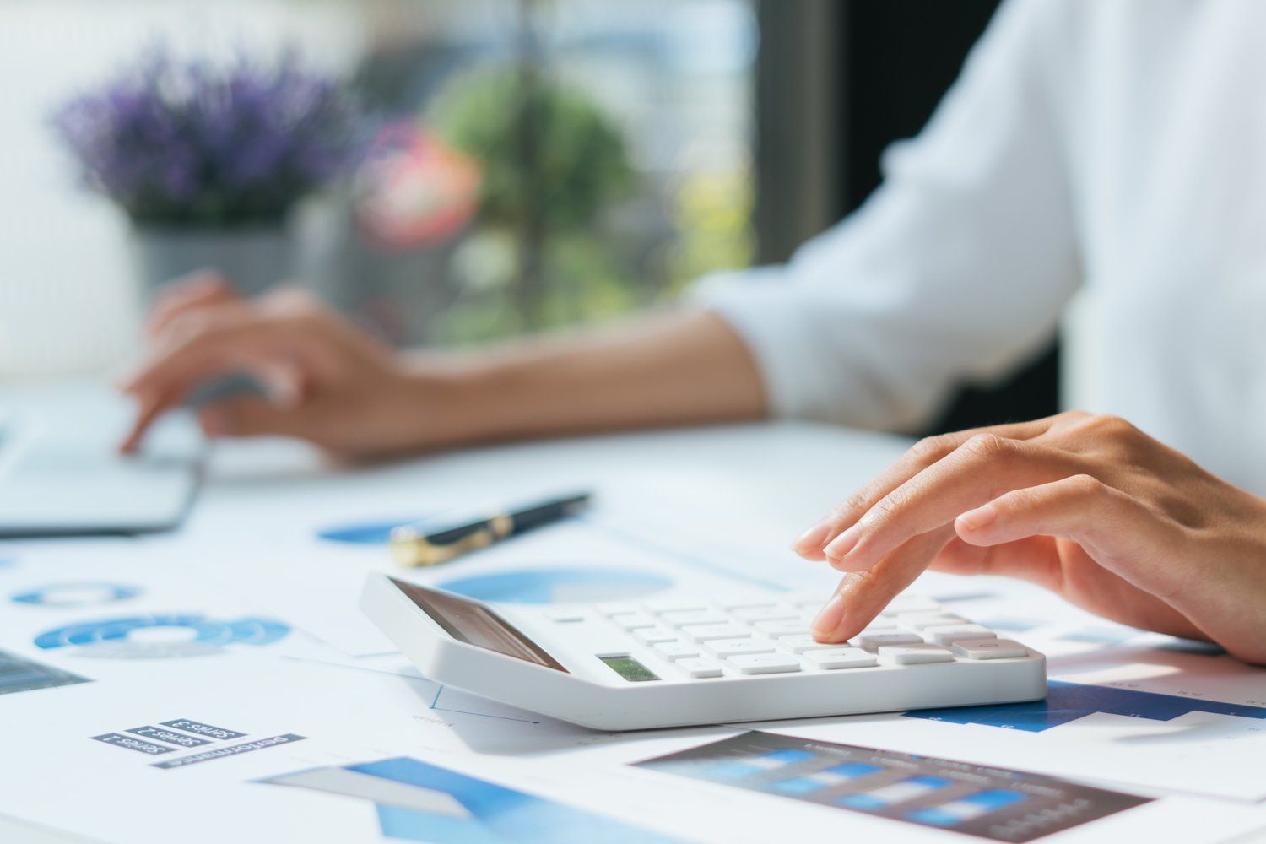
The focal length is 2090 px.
- Compute the norm of the vector from the calculator at (700, 654) to the calculator keypad at (790, 636). Tell me briefly.
- Somewhere around 2.9 cm.
- What's the distance to the calculator keypad at (790, 636) from the camera position? Tell me briefly.
- 57.8 cm.
- Along the optical axis, what's the offset from the calculator at (700, 654) to the black pen at (475, 530)? Tell me briefly.
- 19.3 cm, approximately.
- Tell me the distance between the camera and pixel (1220, 554). Tell me briefly.
- About 58.6 cm.
- how far is it the black pen at (475, 530) to pixel (162, 74)
Answer in a sentence.
- That's roughly 44.8 cm.
- Depth estimate for pixel (1249, 269), please. Answer in a sentence.
- I'd say 81.8 cm.
- Guess how far pixel (162, 74) is from the lens. Answer in a sentence.
- That's 109.7 cm.
- What is the distance between the camera and pixel (974, 119)? Tell me briefly.
- About 104.0 cm from the camera.
